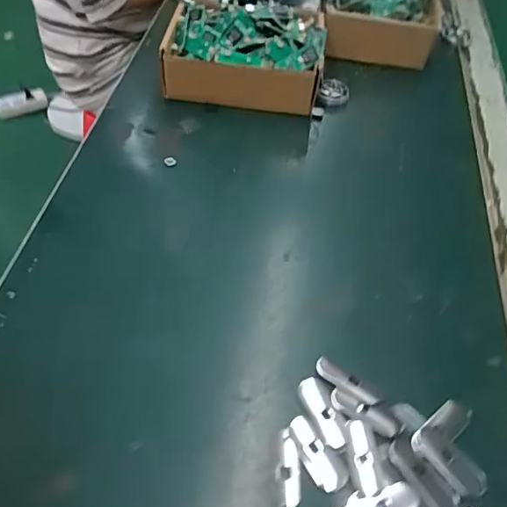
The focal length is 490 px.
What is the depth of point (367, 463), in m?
0.314
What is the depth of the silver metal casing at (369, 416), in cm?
33.4
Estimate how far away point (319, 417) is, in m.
0.332
